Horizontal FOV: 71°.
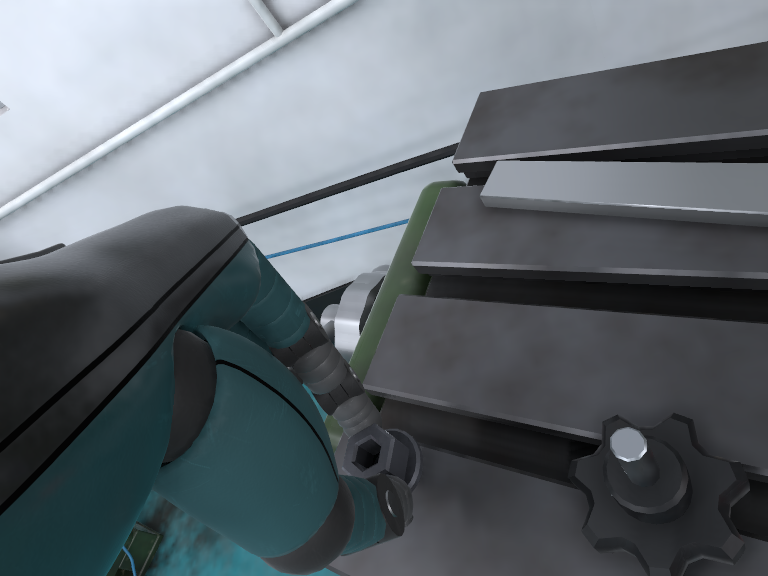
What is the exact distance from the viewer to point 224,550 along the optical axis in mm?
1553

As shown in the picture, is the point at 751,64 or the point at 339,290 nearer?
the point at 751,64

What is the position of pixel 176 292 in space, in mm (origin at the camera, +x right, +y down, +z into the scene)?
(-35, 1, 91)

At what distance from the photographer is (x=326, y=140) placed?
1281mm

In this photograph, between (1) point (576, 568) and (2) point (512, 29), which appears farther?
(2) point (512, 29)

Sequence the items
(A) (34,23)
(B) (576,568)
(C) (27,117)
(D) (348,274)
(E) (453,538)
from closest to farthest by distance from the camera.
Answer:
(B) (576,568) < (E) (453,538) < (A) (34,23) < (C) (27,117) < (D) (348,274)

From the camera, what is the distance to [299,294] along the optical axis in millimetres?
1741

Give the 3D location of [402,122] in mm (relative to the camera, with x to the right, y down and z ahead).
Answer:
(43, -381, 1250)

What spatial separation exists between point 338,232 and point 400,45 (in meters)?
0.562

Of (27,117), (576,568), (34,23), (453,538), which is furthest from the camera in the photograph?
(27,117)

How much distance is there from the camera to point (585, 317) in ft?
0.656

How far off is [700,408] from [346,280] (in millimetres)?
1546

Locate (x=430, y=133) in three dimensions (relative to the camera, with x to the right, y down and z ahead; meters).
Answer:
(0.109, -0.363, 1.277)

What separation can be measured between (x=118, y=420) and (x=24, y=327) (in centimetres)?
1.5

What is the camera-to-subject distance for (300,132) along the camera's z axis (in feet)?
4.136

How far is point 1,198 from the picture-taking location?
138.1 centimetres

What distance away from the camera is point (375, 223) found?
1503 mm

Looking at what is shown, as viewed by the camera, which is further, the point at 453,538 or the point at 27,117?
the point at 27,117

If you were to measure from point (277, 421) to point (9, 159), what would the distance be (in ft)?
4.969

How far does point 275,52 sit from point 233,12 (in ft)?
0.347

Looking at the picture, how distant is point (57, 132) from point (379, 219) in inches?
31.16

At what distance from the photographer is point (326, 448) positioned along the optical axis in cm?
10.5

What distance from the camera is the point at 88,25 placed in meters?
1.050
